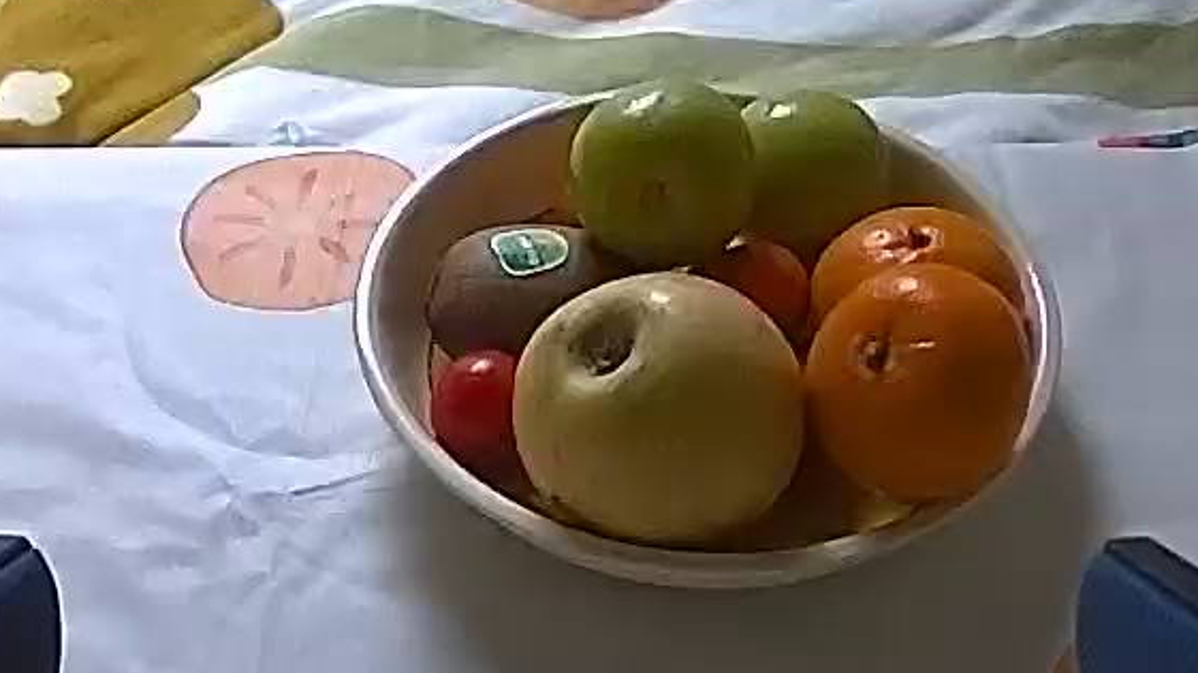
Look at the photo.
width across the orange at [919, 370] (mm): 55
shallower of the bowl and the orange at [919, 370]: orange
